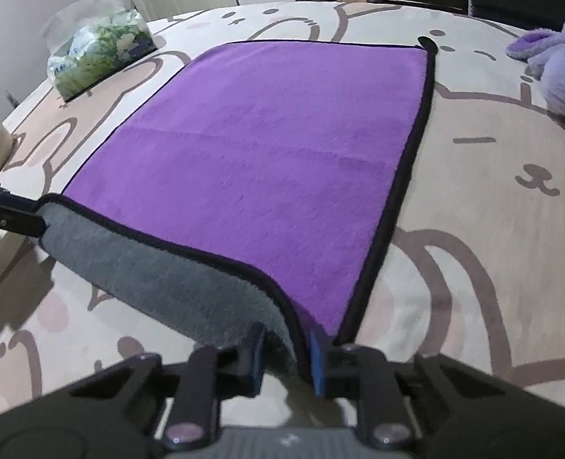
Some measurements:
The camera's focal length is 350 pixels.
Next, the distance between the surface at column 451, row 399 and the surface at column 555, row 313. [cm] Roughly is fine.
My estimate is 14 centimeters.
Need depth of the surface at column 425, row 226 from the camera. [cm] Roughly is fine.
Approximately 20 centimeters.
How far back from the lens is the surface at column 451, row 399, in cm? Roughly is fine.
The surface at column 451, row 399 sits about 6 centimeters away.
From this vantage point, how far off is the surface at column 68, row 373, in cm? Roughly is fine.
It's about 19 centimeters away.
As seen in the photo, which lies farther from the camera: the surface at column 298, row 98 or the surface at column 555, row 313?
The surface at column 298, row 98 sits farther back.
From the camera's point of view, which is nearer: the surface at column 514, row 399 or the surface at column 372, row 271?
The surface at column 514, row 399 is nearer.
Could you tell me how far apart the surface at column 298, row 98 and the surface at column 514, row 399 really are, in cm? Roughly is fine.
About 29 centimeters, straight-line.
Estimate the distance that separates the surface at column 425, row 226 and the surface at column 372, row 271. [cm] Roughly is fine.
roughly 5 centimeters
